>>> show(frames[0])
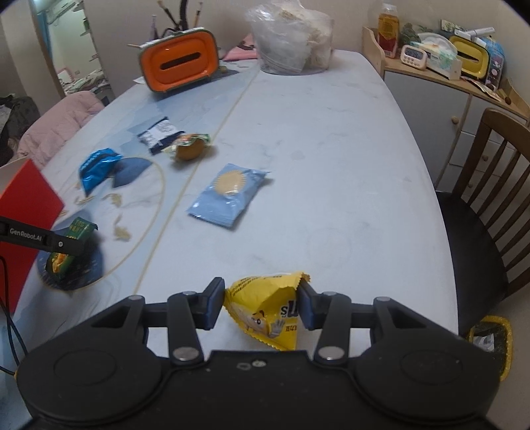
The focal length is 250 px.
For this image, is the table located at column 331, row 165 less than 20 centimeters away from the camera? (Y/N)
N.

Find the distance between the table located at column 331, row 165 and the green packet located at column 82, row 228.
31.0 centimeters.

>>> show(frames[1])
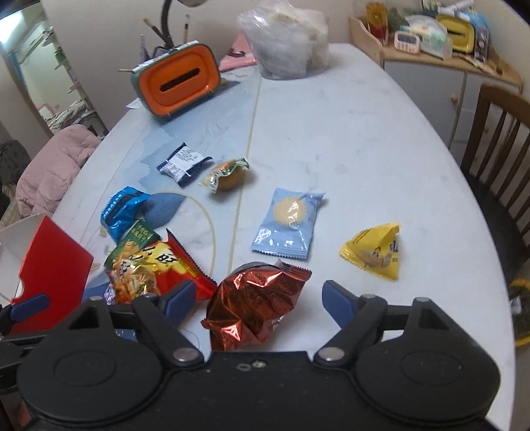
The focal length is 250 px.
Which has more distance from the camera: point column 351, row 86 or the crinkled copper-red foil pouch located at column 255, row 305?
Point column 351, row 86.

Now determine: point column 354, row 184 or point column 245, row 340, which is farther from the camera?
Point column 354, row 184.

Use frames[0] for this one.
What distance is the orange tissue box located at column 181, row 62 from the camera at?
46.7 centimeters.

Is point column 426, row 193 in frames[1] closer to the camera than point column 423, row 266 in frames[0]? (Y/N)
N.

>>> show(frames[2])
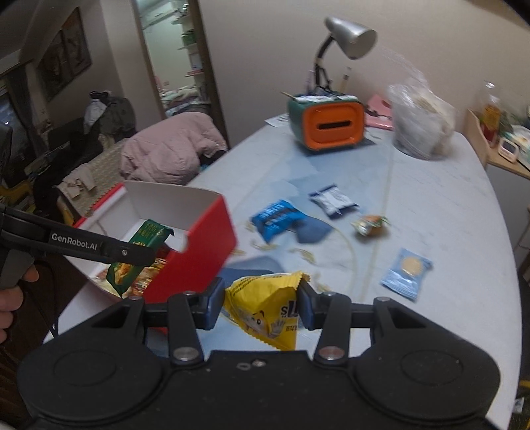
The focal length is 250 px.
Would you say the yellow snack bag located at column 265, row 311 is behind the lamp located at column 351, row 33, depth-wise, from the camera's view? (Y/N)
N.

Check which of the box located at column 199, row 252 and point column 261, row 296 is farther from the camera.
The box located at column 199, row 252.

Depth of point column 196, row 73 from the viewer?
267.7 centimeters.

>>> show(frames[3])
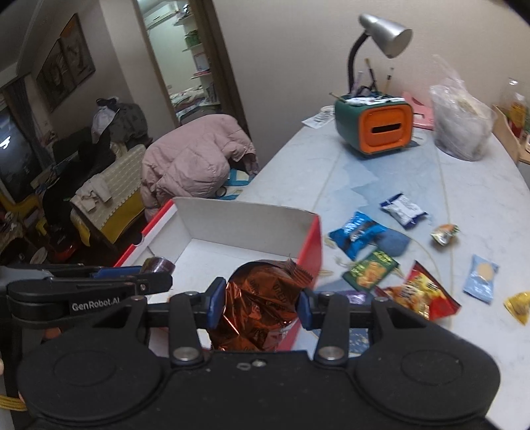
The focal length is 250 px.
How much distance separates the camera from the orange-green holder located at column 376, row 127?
53.6 centimeters.

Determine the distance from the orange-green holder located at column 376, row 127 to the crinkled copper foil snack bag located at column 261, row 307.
58.1 centimeters.

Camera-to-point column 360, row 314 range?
8.5 centimeters.

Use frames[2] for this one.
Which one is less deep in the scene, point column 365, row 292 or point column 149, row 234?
Point column 149, row 234.

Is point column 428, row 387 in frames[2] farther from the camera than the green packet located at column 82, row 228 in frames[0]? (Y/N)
N.

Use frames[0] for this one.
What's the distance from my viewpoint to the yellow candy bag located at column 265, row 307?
11.8 centimeters.

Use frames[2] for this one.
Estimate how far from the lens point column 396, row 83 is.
76.9 centimeters.

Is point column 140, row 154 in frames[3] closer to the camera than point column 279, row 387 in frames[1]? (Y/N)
N.

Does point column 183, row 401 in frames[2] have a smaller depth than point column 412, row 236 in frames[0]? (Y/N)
Y.

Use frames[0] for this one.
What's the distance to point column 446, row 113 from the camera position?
51.3 centimeters.

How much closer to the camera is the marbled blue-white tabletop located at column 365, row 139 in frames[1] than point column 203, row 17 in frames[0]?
38.1 centimeters.

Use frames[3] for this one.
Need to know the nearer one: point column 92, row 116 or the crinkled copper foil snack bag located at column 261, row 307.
The crinkled copper foil snack bag located at column 261, row 307.

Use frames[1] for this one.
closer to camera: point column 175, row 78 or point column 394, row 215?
Point column 394, row 215.

